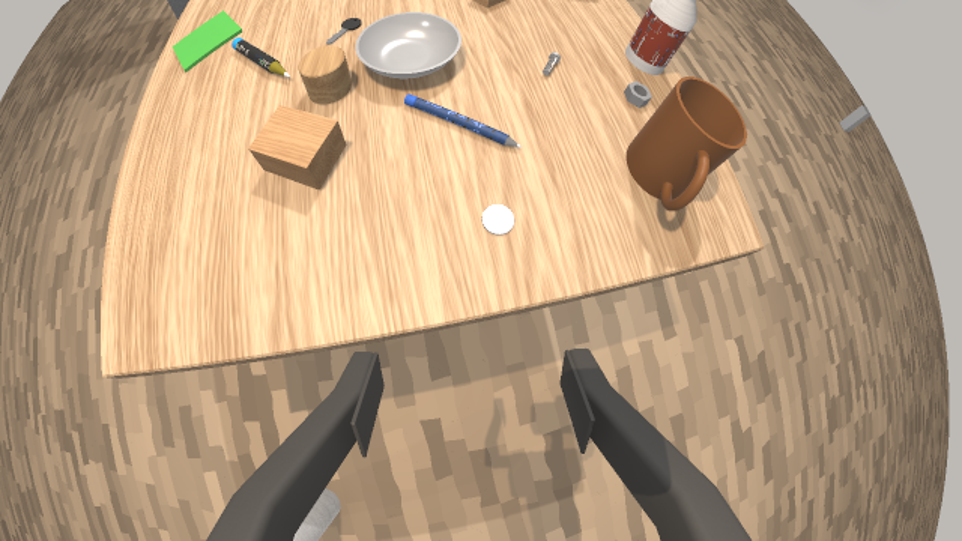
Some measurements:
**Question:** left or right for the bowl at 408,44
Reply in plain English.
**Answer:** Easy: left.

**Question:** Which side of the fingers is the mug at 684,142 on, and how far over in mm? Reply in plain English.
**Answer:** About 166 millimeters to the right.

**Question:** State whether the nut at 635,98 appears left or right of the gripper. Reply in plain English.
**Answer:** My answer: right.

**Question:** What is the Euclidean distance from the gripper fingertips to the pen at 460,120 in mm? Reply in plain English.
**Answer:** I estimate 229 millimeters.

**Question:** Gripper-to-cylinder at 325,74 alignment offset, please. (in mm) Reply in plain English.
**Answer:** Move 125 millimeters to the left and 147 millimeters up.

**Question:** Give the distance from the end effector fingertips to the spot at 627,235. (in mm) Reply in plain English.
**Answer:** The gap is 210 millimeters.

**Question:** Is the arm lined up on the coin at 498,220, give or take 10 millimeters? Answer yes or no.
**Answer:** No

